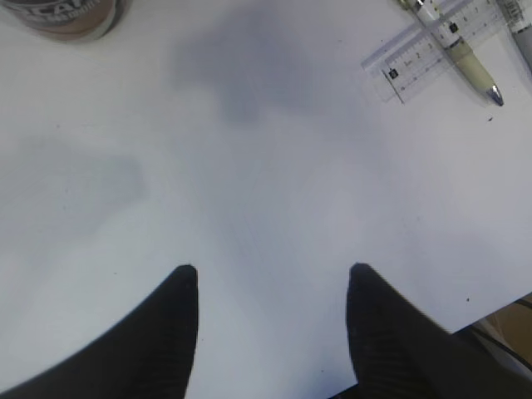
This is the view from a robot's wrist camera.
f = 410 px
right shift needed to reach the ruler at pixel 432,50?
yes
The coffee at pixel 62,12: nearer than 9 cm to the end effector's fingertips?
no
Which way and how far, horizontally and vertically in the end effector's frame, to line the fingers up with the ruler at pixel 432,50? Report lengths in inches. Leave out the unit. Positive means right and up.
[4.1, 2.3]
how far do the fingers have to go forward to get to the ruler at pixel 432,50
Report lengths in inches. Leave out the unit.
7.1
